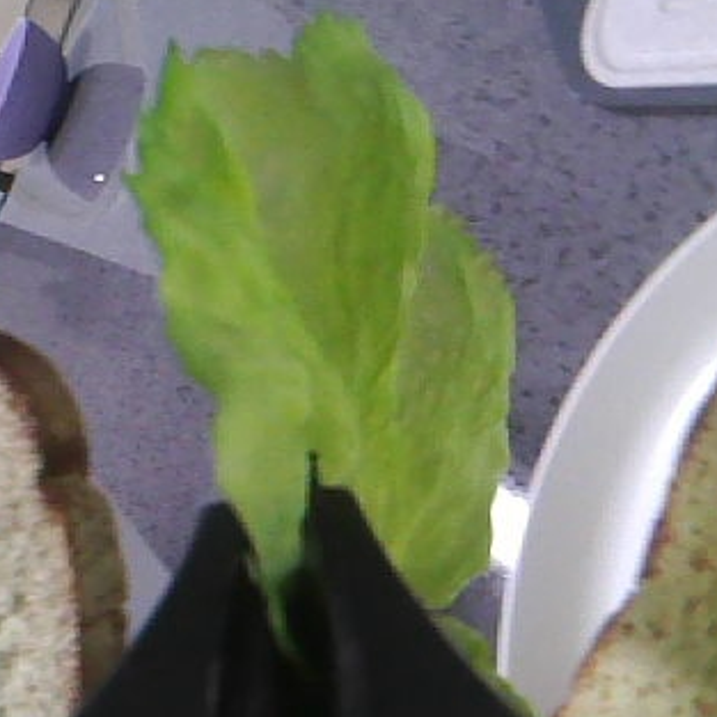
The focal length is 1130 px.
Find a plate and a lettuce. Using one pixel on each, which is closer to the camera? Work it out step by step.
Plate: at (605, 463), depth ≈ 25.6 cm
Lettuce: at (337, 308), depth ≈ 12.4 cm
Comparison: 12.4 < 25.6
Closer: lettuce
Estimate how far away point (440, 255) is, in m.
0.147
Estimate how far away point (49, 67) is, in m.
0.989
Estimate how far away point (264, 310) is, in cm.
11.5
